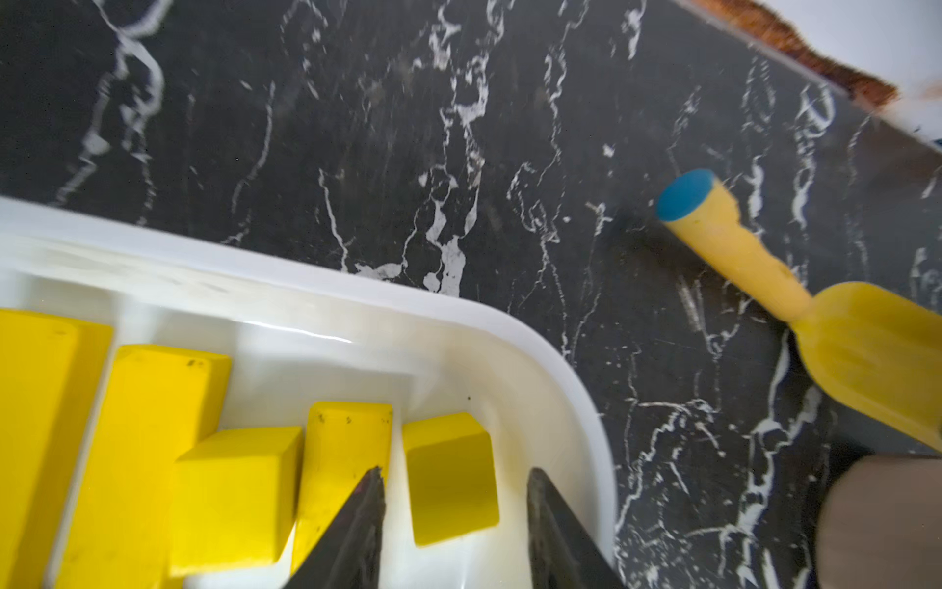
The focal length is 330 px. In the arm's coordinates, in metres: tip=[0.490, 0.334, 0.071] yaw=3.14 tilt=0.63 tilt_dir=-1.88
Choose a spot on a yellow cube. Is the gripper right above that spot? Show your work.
Yellow cube: at (447, 479)
Where the gripper would land: (449, 468)
Gap right in the picture: about -0.001 m
Gap up in the picture: about -0.003 m
Picture right, in the arm's axes = (cos(yaw), sin(yaw)) = (cos(3.14), sin(3.14)) = (-1.000, 0.002)
Picture up, in the arm's axes = (-sin(yaw), cos(yaw)) = (-0.002, -1.000)
Move = gap right * picture right + gap up * picture up = -0.001 * (-1.000, 0.002) + (-0.003) * (-0.002, -1.000) = (0.001, 0.003) m
New position = tip + move = (0.490, 0.334) + (0.001, 0.003) = (0.491, 0.337) m
Length of the move = sqrt(0.001^2 + 0.003^2) = 0.003 m
Lined up (within 0.02 m)? 0.003 < 0.02, so yes
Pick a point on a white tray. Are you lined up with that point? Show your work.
White tray: at (550, 357)
Where the gripper would land: (449, 468)
Gap right in the picture: about 0.021 m
Gap up in the picture: about 0.035 m
Picture right, in the arm's axes = (cos(yaw), sin(yaw)) = (cos(3.14), sin(3.14)) = (-1.000, 0.002)
Picture up, in the arm's axes = (-sin(yaw), cos(yaw)) = (-0.002, -1.000)
Move = gap right * picture right + gap up * picture up = 0.021 * (-1.000, 0.002) + 0.035 * (-0.002, -1.000) = (-0.021, -0.035) m
New position = tip + move = (0.490, 0.334) + (-0.021, -0.035) = (0.469, 0.299) m
Length of the move = sqrt((-0.021)^2 + (-0.035)^2) = 0.041 m
Lined up (within 0.02 m)? 0.041 >= 0.02, so no
